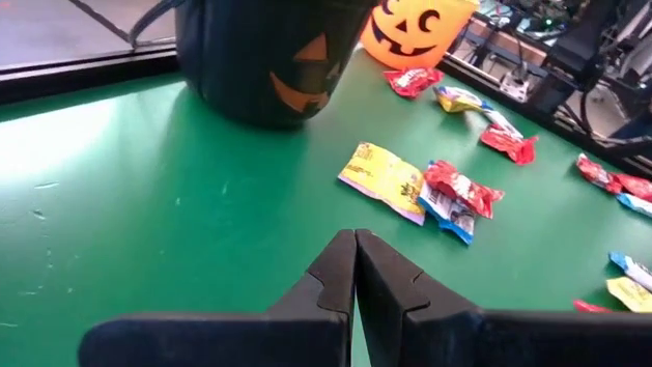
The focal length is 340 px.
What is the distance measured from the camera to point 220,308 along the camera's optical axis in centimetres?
17.9

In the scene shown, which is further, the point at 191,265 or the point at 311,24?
the point at 311,24

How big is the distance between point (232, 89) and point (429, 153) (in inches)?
9.15

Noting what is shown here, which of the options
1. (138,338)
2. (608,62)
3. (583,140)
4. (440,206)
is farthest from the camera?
(583,140)

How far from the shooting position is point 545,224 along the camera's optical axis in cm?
35.9

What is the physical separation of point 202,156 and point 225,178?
2.9 centimetres

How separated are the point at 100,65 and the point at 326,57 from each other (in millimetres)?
189

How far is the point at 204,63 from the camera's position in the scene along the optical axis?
0.262 meters

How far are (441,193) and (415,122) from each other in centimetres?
15.8

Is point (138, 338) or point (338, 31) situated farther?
point (338, 31)

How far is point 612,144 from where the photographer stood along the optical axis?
0.588 meters

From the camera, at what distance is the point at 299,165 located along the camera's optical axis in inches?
11.50

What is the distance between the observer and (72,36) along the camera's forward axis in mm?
1907

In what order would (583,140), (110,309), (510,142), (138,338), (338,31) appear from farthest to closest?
(583,140)
(510,142)
(338,31)
(110,309)
(138,338)

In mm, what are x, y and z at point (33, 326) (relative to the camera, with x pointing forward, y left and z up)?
(146, 129, -63)

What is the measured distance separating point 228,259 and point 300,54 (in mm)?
154

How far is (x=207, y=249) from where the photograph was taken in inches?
7.97

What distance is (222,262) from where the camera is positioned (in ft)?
0.653

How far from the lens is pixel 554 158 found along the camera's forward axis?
517mm

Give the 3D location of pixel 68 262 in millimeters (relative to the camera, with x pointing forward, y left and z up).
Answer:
(170, 132, -41)

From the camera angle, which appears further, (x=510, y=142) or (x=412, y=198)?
(x=510, y=142)

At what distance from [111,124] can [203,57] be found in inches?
3.40

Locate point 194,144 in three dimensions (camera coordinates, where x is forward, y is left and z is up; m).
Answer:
(0.267, 0.104, 0.031)
